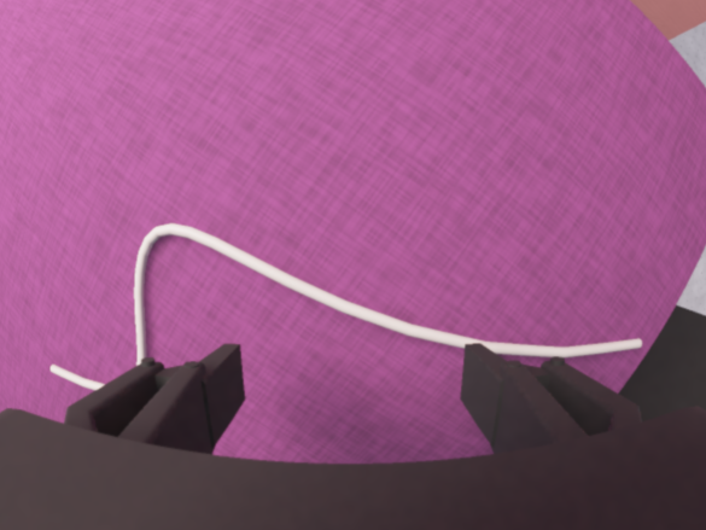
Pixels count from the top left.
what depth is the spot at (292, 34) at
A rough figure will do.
14 cm.

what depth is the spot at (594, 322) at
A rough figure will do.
15 cm.

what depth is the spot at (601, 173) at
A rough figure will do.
14 cm.

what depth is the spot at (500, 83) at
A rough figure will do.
14 cm.

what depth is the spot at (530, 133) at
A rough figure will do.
14 cm.

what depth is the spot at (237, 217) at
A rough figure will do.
16 cm.

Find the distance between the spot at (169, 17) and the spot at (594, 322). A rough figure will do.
27 cm.

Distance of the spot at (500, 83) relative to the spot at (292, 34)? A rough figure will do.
10 cm.

